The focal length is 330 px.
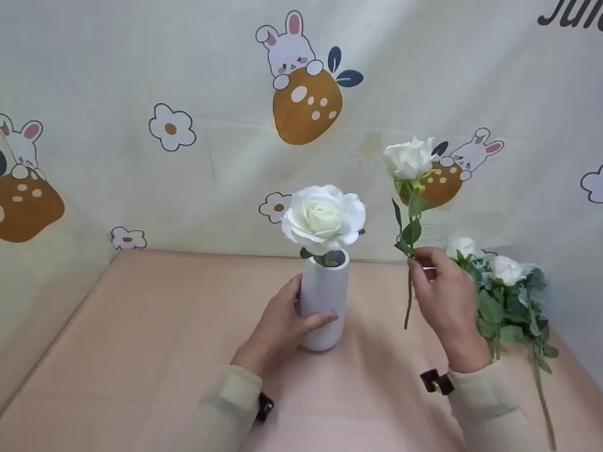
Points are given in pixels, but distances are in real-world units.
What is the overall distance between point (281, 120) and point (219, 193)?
0.226 metres

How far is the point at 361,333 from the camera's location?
659 mm

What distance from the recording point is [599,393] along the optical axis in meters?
0.587

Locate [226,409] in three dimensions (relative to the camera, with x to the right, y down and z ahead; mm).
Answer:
(-98, 238, 431)

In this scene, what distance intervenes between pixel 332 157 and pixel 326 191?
0.281 m

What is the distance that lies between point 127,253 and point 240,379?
513mm

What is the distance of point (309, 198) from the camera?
374mm

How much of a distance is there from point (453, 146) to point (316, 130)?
27.1 cm

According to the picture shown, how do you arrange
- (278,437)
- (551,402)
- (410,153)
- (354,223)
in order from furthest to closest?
(551,402) → (278,437) → (410,153) → (354,223)

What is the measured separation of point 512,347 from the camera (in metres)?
0.650

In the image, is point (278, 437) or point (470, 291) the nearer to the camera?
point (470, 291)

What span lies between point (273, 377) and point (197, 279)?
0.291 m

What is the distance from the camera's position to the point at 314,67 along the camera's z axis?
1.750ft

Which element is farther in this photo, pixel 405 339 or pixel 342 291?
pixel 405 339

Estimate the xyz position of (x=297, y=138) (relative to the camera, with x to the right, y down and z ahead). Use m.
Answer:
(-0.007, -0.156, 0.584)

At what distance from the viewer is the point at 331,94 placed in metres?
0.529

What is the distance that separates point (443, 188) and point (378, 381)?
40.6cm

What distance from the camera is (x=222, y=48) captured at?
52.1cm

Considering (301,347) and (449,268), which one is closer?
(449,268)

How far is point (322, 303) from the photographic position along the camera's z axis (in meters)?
0.548

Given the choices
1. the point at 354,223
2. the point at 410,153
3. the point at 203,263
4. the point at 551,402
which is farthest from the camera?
the point at 203,263

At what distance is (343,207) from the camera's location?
1.227 feet

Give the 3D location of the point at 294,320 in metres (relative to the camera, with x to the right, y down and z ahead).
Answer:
(-0.011, 0.150, 0.523)
